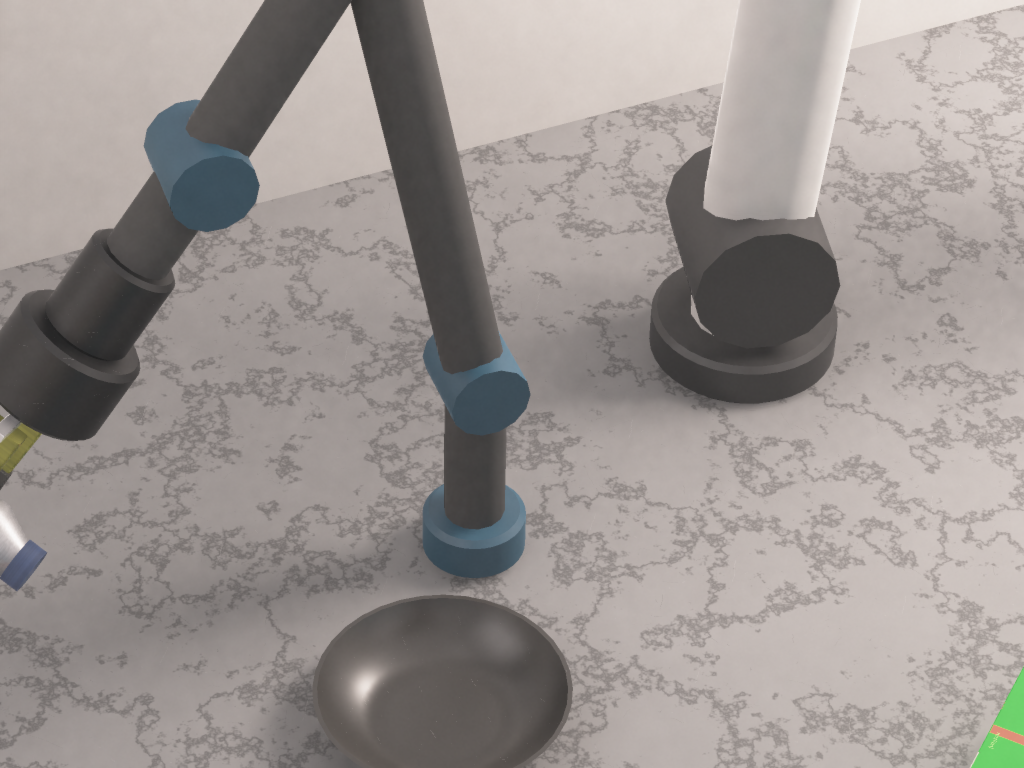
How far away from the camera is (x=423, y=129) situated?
162.4 cm

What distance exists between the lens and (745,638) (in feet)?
6.02

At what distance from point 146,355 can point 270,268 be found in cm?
13.1

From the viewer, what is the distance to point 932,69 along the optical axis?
2324 mm

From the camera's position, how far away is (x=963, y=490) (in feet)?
6.38

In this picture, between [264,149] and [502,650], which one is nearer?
[502,650]

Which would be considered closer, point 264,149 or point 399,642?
point 399,642

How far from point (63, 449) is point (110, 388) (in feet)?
1.08

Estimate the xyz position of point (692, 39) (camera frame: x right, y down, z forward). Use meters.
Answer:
(0.145, -0.277, 2.260)

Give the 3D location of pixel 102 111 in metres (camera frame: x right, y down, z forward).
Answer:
(-0.299, -0.199, 2.054)

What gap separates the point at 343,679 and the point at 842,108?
0.75m

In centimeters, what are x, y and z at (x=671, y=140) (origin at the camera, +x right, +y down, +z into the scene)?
(12.7, -19.4, 224.3)

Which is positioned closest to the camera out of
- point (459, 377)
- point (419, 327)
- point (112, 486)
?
point (459, 377)

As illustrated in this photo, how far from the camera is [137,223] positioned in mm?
1608

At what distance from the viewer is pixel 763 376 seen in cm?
198.6

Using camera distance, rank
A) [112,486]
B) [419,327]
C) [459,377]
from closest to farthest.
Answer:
[459,377] → [112,486] → [419,327]

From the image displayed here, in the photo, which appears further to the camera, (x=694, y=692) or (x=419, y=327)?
(x=419, y=327)

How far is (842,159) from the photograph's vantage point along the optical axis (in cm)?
222.8

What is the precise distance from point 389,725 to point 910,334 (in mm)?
539

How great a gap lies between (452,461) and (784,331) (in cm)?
28.9

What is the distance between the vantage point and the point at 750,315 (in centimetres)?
196.2

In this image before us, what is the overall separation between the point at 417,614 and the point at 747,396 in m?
0.33

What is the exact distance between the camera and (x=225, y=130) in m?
1.58
